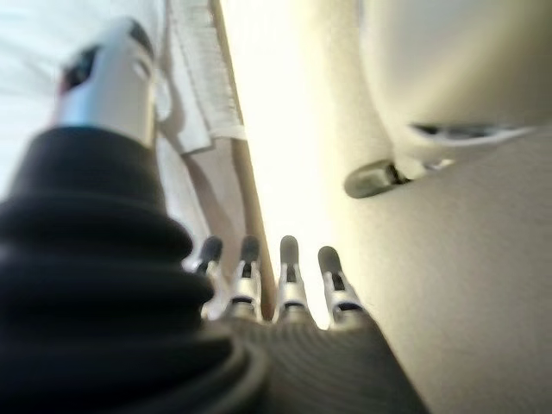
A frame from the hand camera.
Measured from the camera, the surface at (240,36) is 44 cm away.
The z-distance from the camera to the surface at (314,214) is 60 cm.
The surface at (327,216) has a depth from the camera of 60 cm.
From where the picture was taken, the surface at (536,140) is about 45 cm away.
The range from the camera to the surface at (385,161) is 53 cm.
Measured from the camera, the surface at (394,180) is 54 cm away.
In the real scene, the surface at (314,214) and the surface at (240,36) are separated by 38 cm, point to point.
